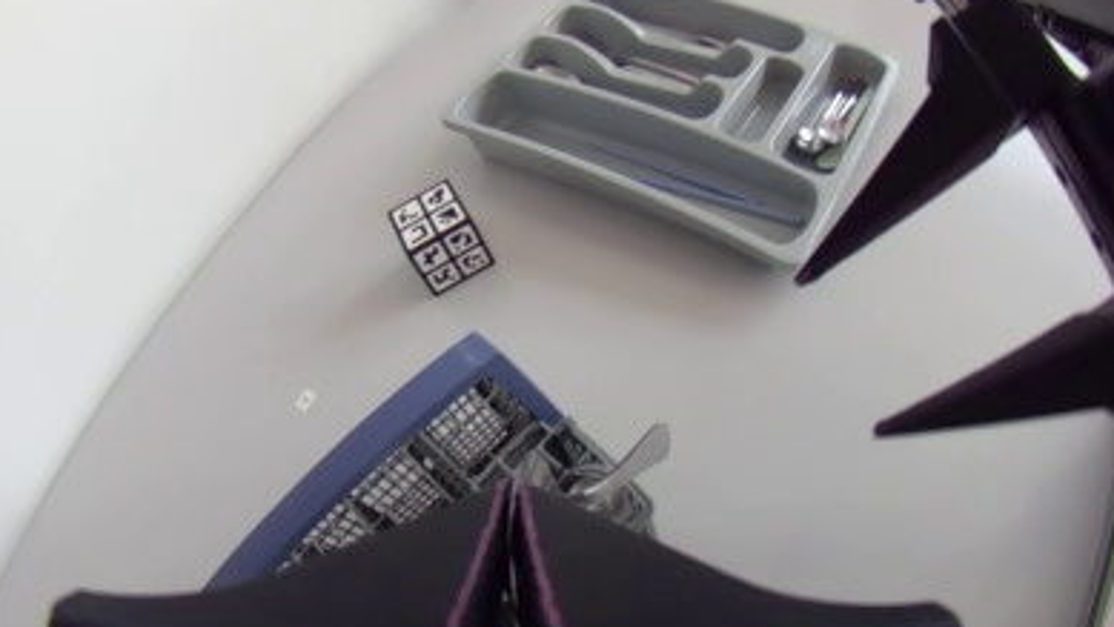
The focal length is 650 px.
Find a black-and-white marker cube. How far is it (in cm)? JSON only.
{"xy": [439, 236], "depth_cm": 51.1}
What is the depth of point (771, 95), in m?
0.55
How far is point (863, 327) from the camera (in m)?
0.42
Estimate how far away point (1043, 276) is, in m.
0.39
